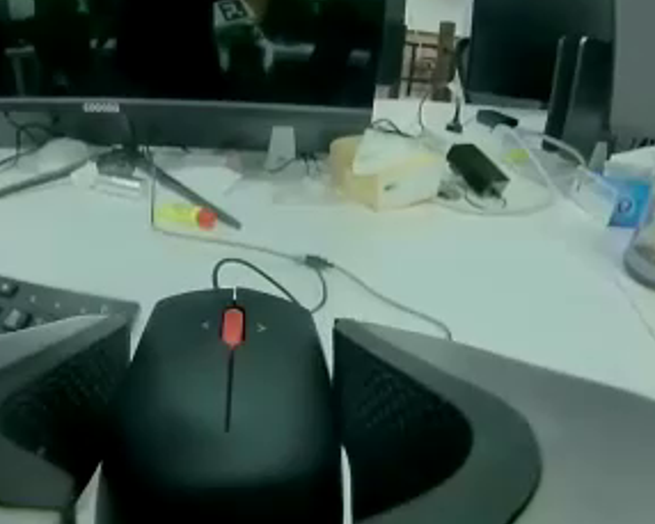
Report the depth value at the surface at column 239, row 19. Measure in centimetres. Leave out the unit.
27.2
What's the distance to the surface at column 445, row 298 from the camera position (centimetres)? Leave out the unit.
31.7
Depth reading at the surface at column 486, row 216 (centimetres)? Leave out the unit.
44.1
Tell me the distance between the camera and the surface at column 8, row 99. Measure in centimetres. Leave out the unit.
25.3
